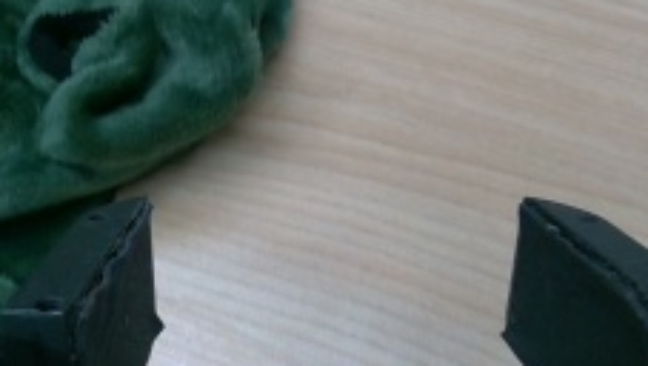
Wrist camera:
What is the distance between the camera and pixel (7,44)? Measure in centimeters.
20.5
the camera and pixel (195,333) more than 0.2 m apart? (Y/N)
N
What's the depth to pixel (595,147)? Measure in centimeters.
19.5
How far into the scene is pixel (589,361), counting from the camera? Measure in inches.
3.3
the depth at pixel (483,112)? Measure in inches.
8.1
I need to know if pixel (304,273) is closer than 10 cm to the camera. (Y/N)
N
